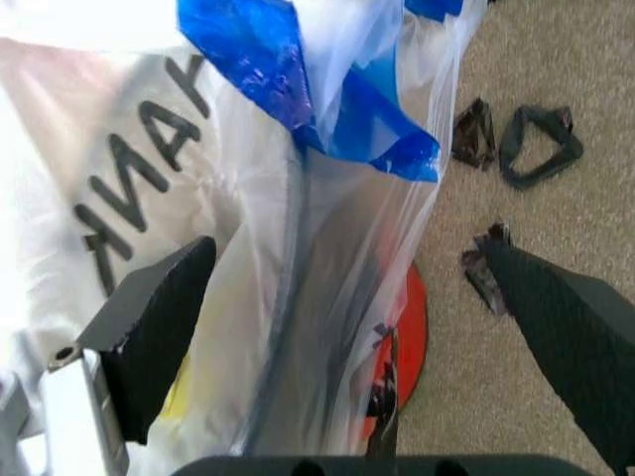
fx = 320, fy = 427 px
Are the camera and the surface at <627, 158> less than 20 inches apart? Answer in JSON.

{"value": true}

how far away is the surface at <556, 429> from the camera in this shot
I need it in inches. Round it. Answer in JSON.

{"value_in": 10}

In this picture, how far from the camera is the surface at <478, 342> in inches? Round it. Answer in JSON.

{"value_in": 12}

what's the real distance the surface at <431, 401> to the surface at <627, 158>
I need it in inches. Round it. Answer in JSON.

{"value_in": 9}

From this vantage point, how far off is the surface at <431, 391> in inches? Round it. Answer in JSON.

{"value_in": 13}

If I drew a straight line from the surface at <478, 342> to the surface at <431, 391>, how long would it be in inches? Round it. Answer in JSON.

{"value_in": 2}

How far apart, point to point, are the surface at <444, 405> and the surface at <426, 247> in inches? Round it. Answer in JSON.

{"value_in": 5}

